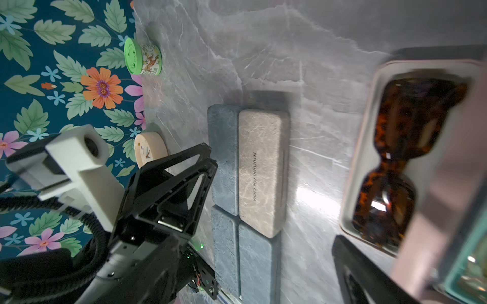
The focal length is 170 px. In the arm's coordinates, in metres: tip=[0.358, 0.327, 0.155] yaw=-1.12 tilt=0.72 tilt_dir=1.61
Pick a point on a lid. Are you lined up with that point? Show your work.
Lid: at (132, 53)
Spot straight below the gripper: (324, 175)
Offset right in the image ~ -0.382 m
Offset up in the image ~ 0.182 m
Image right, in the arm's axes = (cos(yaw), sin(yaw)) = (cos(-1.12), sin(-1.12)) = (0.436, -0.900)
Image up, in the arm's axes = (-sin(yaw), cos(yaw)) = (0.900, 0.436)
Move = offset right * image right + offset up * image up = -0.382 * (0.436, -0.900) + 0.182 * (0.900, 0.436) = (-0.003, 0.423) m
Target = tip + move = (0.358, 0.327) + (-0.003, 0.423) = (0.355, 0.750) m
Length of the move = sqrt((-0.003)**2 + 0.423**2) = 0.423 m
Lined up (within 0.02 m)? 0.423 >= 0.02, so no
